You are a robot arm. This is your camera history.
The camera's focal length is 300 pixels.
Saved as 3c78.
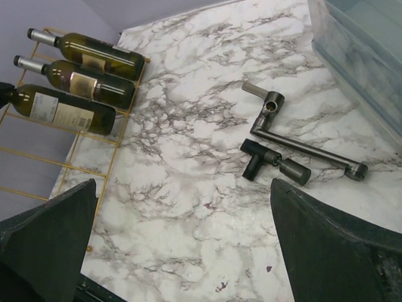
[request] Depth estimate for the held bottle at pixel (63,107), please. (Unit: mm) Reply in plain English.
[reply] Maybe 668 millimeters.
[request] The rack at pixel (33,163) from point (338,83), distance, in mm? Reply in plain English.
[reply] They're about 778 millimeters apart.
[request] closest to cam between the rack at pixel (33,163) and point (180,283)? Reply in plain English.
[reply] Point (180,283) sits closer.
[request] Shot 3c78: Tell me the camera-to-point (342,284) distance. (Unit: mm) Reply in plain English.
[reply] That's 78 millimeters.
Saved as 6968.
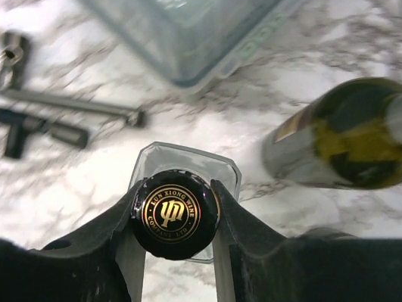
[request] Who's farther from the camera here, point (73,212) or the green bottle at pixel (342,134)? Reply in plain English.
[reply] I think point (73,212).
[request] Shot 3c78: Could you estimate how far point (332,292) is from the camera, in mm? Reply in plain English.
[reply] The camera is 84 millimeters from point (332,292).
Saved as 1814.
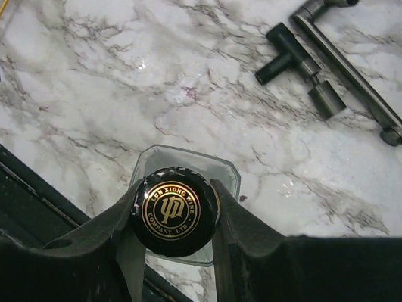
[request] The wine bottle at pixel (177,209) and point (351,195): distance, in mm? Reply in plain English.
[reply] approx 306 millimeters
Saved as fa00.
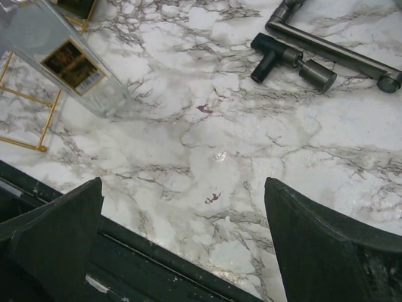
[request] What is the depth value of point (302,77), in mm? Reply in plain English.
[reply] 397 millimeters, roughly.
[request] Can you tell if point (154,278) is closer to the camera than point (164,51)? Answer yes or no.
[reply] Yes
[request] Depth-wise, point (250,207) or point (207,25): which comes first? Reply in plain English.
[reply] point (250,207)
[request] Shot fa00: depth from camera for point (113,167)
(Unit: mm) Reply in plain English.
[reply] About 477 millimeters from the camera.
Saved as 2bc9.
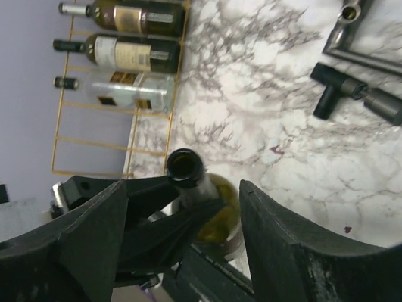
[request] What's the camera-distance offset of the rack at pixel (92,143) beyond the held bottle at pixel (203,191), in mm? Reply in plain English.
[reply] My estimate is 603 millimeters.
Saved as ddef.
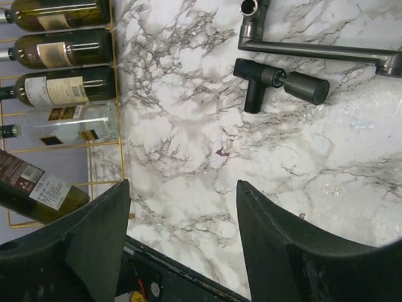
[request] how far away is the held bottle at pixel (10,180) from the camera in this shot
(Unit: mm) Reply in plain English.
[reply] It's about 408 millimeters away.
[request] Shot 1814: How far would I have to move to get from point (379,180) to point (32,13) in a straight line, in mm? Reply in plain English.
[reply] About 505 millimeters, straight-line.
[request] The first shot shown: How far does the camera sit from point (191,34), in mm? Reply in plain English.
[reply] Close to 766 millimeters.
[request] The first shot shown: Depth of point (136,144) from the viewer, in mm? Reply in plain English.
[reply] 709 millimeters.
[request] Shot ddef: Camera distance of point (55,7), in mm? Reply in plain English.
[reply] 607 millimeters from the camera.
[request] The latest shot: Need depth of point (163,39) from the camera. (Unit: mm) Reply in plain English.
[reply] I'd say 535 millimeters.
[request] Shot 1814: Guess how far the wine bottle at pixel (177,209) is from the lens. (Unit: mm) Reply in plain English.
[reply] Close to 111 millimeters.
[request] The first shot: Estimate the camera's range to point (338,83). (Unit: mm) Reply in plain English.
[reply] That's 494 millimeters.
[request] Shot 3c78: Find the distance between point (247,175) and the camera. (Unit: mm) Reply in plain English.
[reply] Point (247,175) sits about 499 millimeters away.
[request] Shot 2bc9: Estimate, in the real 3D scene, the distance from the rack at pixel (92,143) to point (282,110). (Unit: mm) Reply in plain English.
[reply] About 580 millimeters apart.
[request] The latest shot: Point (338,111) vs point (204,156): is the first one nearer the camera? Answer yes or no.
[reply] Yes
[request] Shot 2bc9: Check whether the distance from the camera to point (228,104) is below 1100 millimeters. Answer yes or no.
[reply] Yes
